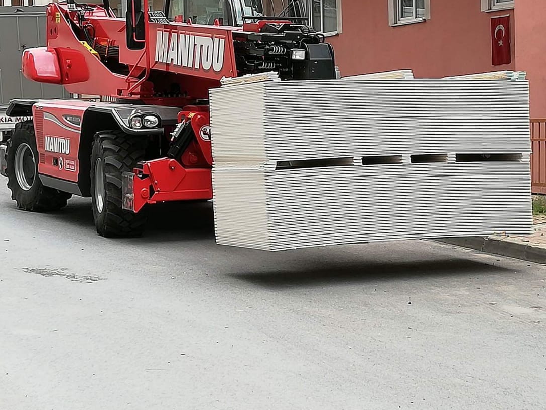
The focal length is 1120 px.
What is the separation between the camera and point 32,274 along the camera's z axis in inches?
400

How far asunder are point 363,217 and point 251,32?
112 inches

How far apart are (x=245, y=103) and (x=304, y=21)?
2964 mm

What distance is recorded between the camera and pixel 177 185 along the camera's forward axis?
11597 mm

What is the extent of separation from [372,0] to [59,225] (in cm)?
1010

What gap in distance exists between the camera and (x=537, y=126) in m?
15.1

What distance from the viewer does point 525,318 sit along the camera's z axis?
8150 millimetres

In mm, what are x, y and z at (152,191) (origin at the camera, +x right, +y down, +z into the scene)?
(-1244, -140, 11604)

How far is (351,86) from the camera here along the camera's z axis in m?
9.51

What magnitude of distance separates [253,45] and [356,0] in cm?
1144

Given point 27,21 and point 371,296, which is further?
point 27,21

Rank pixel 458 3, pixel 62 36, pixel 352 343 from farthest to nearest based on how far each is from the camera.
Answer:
pixel 458 3, pixel 62 36, pixel 352 343

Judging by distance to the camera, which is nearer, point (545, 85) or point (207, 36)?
point (207, 36)

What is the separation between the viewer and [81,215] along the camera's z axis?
14.9 m

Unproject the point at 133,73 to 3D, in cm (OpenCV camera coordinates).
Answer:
(-165, -156, 1336)

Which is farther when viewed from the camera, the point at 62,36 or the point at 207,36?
the point at 62,36

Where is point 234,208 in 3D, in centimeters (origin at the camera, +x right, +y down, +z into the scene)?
(-34, 3, 979)

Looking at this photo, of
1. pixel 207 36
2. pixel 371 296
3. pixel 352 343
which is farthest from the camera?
pixel 207 36

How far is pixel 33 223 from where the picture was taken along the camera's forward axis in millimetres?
13928

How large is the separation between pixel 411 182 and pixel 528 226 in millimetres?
1279

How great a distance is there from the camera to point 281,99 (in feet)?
30.3

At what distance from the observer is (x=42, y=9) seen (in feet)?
73.1

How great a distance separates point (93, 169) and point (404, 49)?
377 inches
